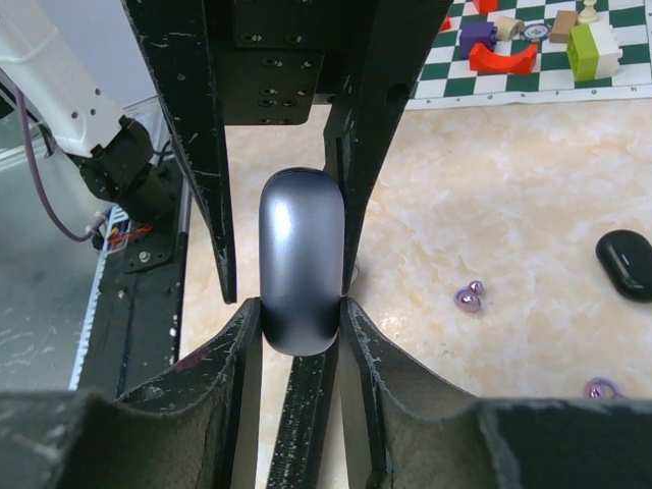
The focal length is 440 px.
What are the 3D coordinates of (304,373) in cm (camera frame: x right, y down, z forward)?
(-1.9, 10.9, 37.2)

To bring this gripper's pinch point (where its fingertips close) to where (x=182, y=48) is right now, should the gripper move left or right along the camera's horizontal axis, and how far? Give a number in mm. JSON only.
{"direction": "left", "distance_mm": 32}

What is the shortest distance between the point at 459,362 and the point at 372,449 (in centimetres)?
33.1

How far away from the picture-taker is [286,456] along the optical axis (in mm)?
340

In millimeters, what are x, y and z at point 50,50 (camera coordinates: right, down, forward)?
(-256, -180, 400)

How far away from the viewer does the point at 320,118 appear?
622 mm

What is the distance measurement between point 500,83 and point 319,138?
0.784ft

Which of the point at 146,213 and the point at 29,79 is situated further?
the point at 146,213

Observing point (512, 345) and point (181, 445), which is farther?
point (512, 345)

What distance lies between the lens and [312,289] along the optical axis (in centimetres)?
13.2

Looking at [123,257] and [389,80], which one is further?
[123,257]

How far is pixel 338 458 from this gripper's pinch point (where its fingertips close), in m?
0.256

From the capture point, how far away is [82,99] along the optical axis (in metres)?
0.439

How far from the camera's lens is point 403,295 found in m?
0.426

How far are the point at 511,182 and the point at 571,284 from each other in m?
0.129

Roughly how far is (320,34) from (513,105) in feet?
1.499

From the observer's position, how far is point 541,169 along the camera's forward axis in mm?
463

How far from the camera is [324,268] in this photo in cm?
13.3

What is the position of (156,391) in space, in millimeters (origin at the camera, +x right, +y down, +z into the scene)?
(-28, 25, 72)

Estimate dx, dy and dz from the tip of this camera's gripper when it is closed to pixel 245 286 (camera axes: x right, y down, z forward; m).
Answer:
(-0.083, 0.026, 0.340)

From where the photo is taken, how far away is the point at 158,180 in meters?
0.573

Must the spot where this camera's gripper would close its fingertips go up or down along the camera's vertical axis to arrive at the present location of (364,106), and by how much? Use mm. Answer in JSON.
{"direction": "up", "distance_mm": 65}

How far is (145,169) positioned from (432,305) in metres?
0.383

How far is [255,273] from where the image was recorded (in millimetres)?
495

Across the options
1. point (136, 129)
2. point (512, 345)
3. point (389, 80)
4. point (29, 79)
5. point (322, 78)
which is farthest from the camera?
point (136, 129)

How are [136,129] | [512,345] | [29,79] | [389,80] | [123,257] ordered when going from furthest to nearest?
[123,257] → [136,129] → [29,79] → [512,345] → [389,80]

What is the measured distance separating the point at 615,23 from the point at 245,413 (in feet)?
2.222
